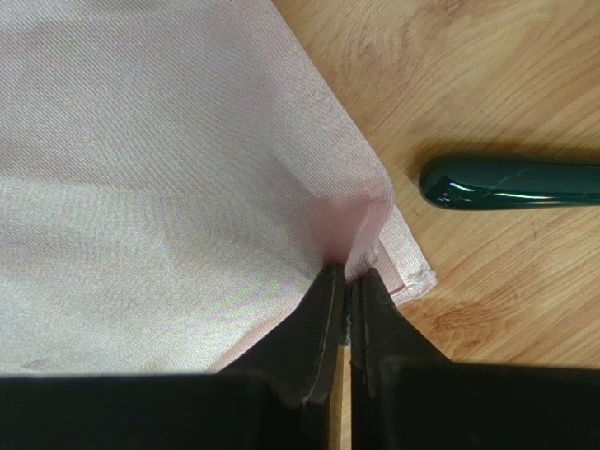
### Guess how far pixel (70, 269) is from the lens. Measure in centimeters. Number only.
14.0

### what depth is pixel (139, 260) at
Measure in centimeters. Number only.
14.2

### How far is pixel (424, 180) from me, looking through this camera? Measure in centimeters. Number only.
13.0

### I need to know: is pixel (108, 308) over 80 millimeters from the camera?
Yes.

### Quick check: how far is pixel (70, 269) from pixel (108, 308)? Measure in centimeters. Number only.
1.7

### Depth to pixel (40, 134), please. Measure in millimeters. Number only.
117

